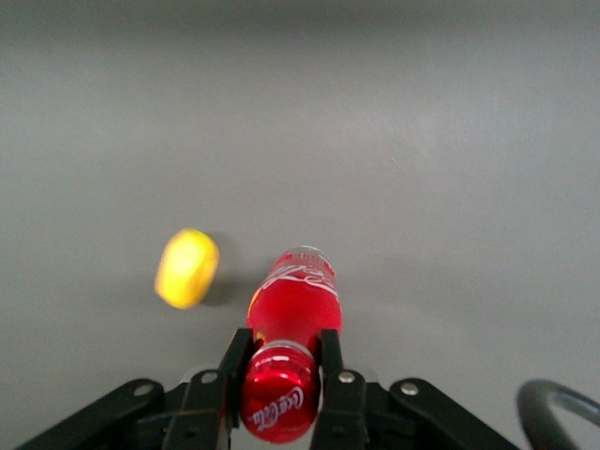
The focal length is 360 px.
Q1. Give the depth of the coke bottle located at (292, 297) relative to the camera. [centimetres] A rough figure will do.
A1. around 16cm

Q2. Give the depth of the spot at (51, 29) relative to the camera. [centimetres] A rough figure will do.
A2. around 38cm

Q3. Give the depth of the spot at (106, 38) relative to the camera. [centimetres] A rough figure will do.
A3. around 38cm

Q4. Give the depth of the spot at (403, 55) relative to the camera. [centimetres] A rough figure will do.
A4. around 37cm

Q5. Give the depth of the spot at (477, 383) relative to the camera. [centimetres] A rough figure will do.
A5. around 40cm

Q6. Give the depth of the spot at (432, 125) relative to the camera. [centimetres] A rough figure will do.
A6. around 38cm

